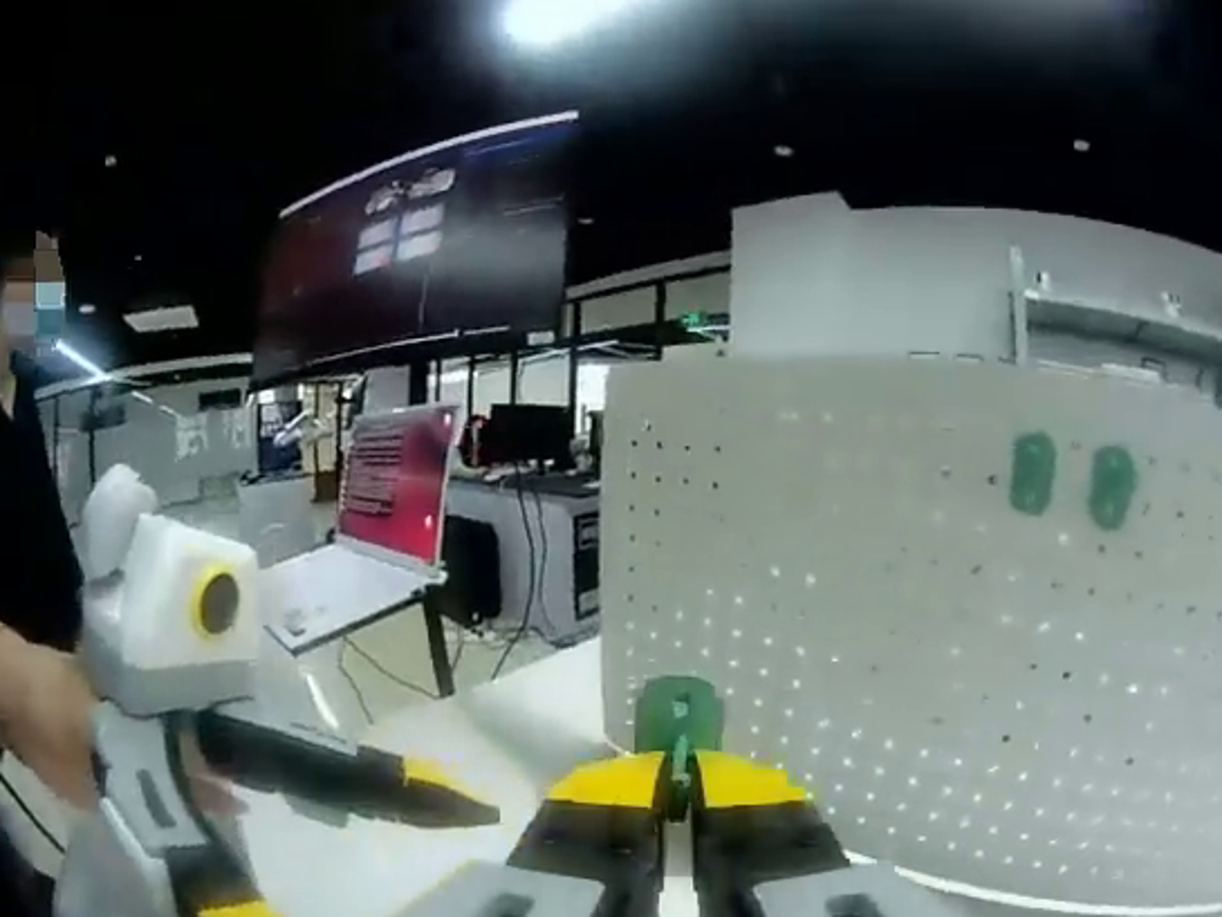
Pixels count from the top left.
Give your best guess for how wide the dark monitor at column 521, row 433 is.
A: 56.6 centimeters B: 38.0 centimeters
B
Say the depth of the dark monitor at column 521, row 433.
A: 289.1 centimeters B: 148.8 centimeters
A
how far away is the white pegboard at column 1050, row 707 from the camera in this shot
A: 20.4 centimeters B: 10.1 centimeters
A
If you measured straight from the dark monitor at column 521, row 433 to the laptop at column 332, row 590 with a ruler, what would you get?
A: 123.5 centimeters B: 249.8 centimeters C: 61.1 centimeters
B
